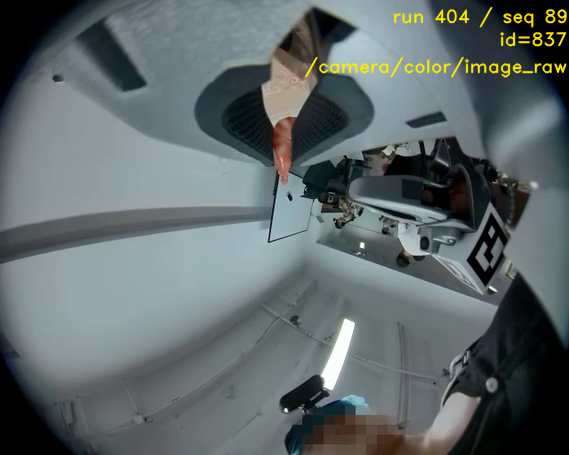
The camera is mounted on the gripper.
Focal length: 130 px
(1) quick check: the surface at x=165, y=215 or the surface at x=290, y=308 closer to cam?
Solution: the surface at x=165, y=215
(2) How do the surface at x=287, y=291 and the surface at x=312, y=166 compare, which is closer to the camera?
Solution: the surface at x=312, y=166
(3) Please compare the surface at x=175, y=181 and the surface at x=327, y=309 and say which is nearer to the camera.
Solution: the surface at x=175, y=181
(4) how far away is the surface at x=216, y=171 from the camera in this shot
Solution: about 1.10 m
